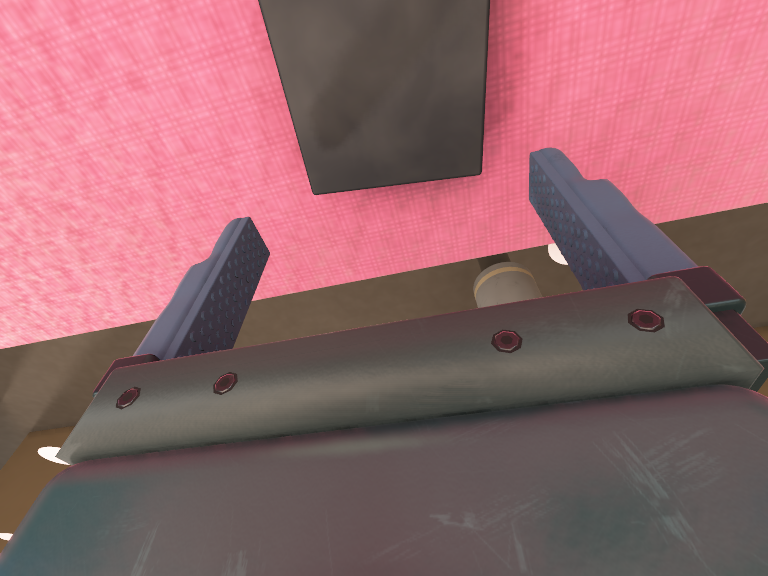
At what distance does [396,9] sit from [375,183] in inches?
2.88

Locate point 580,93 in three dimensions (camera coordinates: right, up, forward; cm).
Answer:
(10.5, 10.4, 19.6)

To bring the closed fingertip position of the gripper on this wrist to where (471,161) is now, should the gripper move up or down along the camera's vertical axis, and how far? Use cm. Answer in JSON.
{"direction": "up", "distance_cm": 3.1}

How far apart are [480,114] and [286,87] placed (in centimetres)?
8.8

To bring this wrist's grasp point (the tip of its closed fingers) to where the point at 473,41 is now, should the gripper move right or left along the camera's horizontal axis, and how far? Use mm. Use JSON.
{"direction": "right", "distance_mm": 36}

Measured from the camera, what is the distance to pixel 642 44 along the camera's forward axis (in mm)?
181

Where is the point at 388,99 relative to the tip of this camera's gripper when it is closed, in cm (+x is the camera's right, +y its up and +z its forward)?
(0.1, 5.2, 1.6)

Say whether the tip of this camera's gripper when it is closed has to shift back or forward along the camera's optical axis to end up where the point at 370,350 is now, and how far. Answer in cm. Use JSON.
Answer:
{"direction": "back", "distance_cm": 8.4}

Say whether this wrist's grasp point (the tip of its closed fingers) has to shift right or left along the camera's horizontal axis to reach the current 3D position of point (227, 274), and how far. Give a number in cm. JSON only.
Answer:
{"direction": "left", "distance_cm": 5.6}

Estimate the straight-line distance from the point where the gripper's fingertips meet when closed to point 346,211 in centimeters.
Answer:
9.8

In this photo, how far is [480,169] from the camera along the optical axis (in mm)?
187

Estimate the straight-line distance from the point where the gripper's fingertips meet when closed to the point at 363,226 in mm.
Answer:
102

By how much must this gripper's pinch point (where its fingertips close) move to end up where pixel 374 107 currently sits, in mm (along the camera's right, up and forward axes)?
(-5, 50, 18)

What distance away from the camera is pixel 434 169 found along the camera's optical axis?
18.7cm

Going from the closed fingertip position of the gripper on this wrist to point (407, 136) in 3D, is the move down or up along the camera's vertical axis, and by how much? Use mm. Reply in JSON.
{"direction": "up", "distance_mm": 40}

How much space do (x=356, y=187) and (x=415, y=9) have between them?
0.08m

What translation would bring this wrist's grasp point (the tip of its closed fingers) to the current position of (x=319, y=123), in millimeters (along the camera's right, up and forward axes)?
(-31, 44, 23)

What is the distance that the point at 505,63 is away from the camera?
0.19 metres

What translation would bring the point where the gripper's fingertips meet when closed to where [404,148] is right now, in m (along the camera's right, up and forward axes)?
(0.009, 0.036, 0.031)

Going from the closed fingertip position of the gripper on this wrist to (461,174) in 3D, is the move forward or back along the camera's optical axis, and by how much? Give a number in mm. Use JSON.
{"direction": "forward", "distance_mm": 40}
